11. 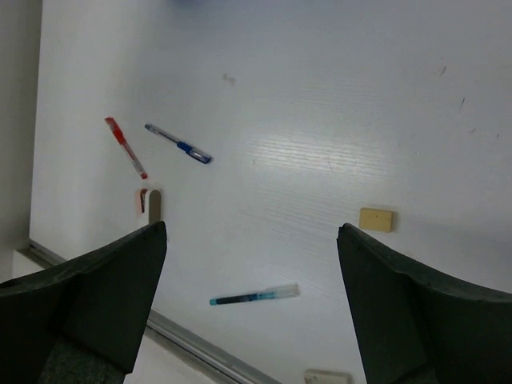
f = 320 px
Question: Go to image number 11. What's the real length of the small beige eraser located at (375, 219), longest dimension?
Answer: ~0.036 m

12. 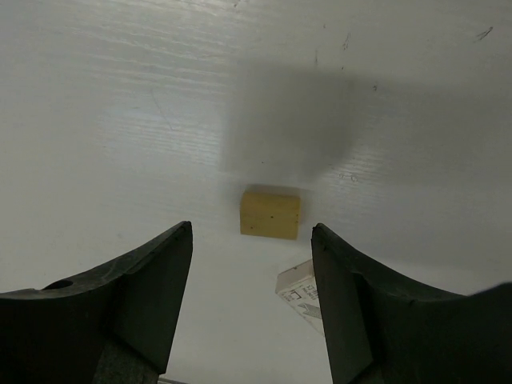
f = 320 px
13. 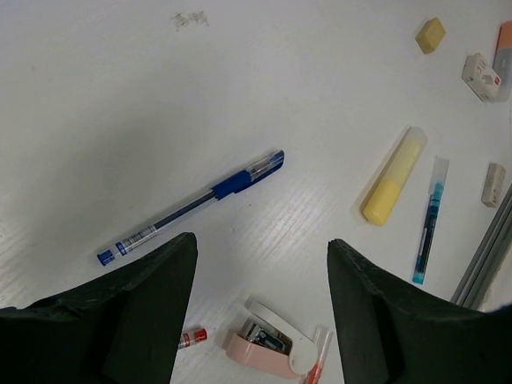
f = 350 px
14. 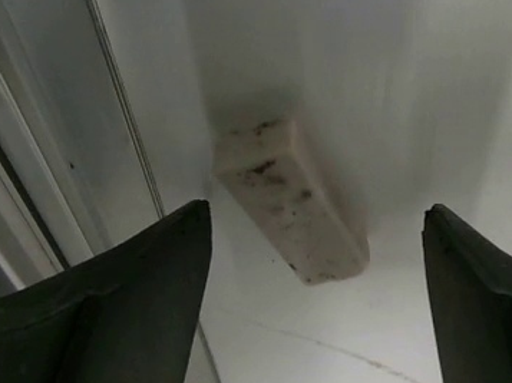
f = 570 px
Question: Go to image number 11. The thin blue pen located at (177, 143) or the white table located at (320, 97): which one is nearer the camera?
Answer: The white table

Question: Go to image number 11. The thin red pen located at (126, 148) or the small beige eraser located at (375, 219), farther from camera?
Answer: The thin red pen

